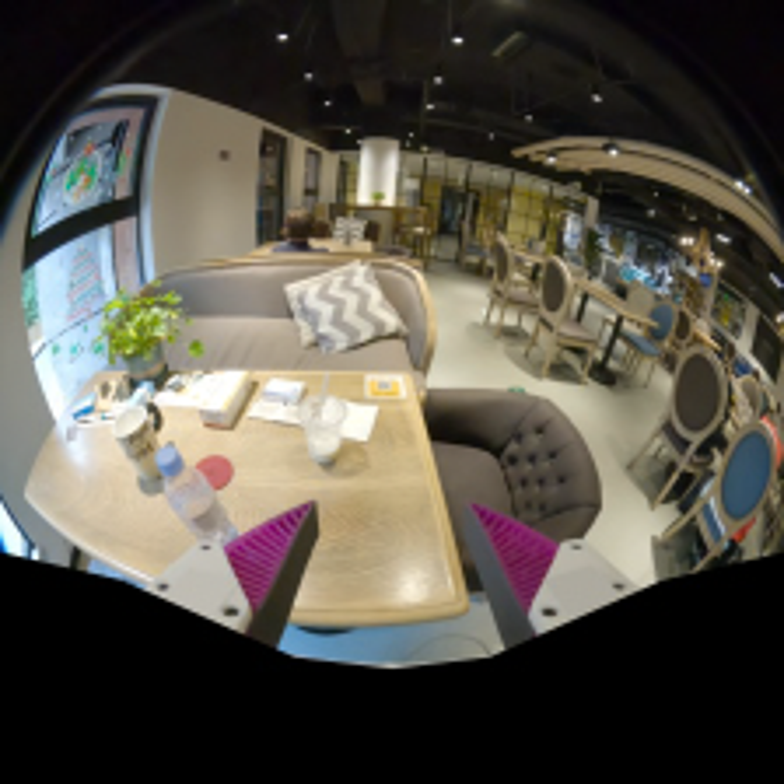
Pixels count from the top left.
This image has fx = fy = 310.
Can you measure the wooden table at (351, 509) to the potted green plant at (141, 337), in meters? 0.710 m.
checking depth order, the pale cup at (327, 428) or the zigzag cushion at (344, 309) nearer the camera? The pale cup.
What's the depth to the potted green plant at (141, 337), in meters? 0.600 m.
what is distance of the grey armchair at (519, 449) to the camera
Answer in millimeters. 886 mm.
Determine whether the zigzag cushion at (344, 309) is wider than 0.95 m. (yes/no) No.
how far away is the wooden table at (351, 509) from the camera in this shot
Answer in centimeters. 48.5 cm.
